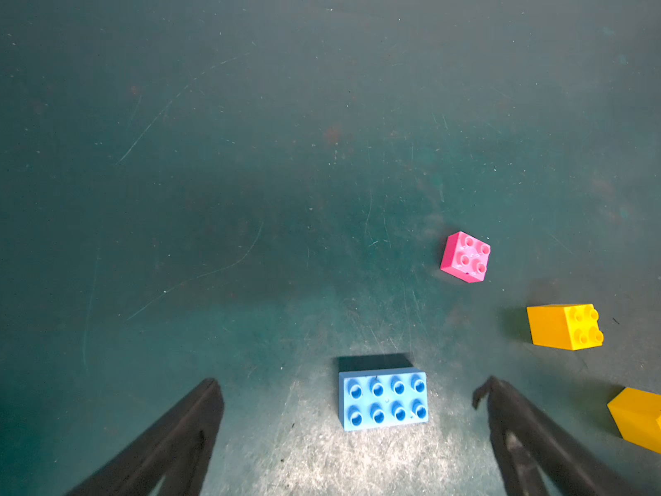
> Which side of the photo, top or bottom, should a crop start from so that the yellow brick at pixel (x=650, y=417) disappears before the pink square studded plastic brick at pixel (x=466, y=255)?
Bottom
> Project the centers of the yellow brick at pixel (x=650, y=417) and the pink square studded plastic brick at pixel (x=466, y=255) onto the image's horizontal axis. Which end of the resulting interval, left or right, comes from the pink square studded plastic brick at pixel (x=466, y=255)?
Left
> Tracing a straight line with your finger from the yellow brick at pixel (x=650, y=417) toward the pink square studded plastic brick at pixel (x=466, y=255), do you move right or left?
Left
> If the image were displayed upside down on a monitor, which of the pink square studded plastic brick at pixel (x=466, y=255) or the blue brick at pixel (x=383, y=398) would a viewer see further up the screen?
The blue brick
